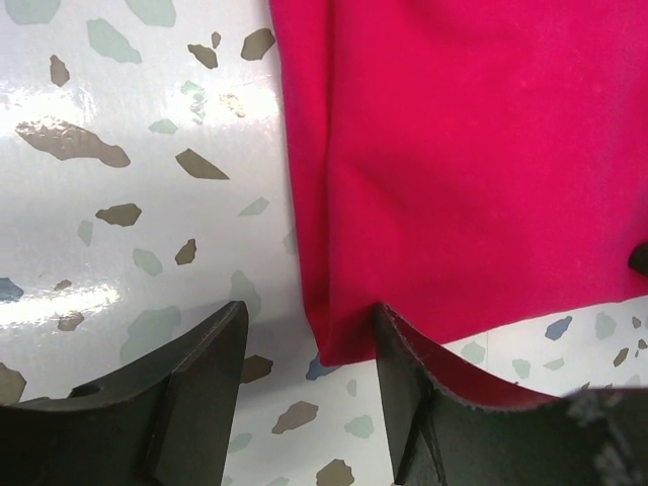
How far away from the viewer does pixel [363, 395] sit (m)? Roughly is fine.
About 0.18 m.

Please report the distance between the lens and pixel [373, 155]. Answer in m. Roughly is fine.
About 0.14 m.

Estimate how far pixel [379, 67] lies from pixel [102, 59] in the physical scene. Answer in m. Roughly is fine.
About 0.09 m.

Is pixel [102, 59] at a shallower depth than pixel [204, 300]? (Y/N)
Y.

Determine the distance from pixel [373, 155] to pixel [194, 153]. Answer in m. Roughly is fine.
About 0.06 m.

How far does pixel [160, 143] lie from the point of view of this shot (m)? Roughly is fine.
About 0.13 m.

